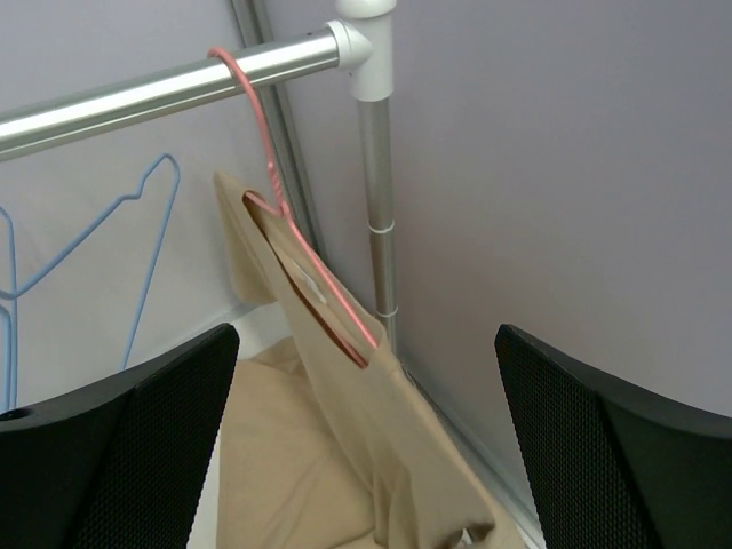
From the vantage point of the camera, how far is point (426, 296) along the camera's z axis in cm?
54.4

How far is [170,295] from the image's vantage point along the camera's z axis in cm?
67.4

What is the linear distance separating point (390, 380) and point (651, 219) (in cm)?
17.4

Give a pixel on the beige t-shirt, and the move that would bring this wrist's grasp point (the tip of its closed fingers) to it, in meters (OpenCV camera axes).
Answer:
[343, 456], offset (-0.036, 0.228, 0.458)

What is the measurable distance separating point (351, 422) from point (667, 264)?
0.388 meters

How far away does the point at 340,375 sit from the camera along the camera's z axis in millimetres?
445

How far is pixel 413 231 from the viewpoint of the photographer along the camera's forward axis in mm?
485

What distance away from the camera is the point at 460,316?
0.494m

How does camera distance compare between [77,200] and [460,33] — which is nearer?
[460,33]

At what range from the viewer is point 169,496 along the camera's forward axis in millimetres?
100

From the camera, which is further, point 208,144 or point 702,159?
point 208,144

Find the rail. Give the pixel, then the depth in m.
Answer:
[149,92], 0.209 m

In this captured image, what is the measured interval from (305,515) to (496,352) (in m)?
0.519

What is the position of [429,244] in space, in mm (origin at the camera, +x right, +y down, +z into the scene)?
(61, -35, 472)

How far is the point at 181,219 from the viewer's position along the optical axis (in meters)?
0.604

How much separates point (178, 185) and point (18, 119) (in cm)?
39.1

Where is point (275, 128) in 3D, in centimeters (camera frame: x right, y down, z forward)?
(-12.6, -19.5, 58.4)

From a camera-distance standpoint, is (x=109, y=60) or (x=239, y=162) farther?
(x=239, y=162)

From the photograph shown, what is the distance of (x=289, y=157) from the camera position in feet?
2.060

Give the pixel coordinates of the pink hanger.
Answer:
(284, 211)
